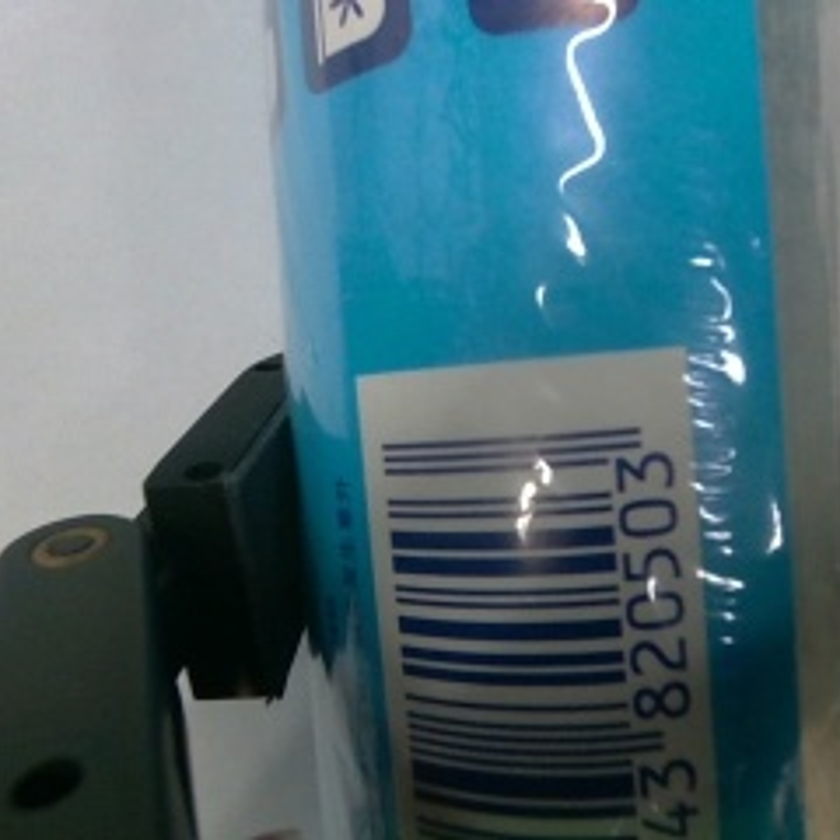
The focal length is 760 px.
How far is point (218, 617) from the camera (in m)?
0.077
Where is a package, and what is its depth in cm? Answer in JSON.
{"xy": [575, 365], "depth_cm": 5.9}
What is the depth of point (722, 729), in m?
0.061
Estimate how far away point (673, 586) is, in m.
0.060
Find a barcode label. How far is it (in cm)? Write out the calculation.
Pixel: (530, 453)
Edges: (378, 619), (702, 591)
Span in the image = sqrt((702 - 378)^2 + (619 - 591)^2) = 325 px
Real span ≈ 2.7 cm
Distance from the camera = focal length * real span / span in the image = 760 * 2.7 / 325 = 6.3 cm
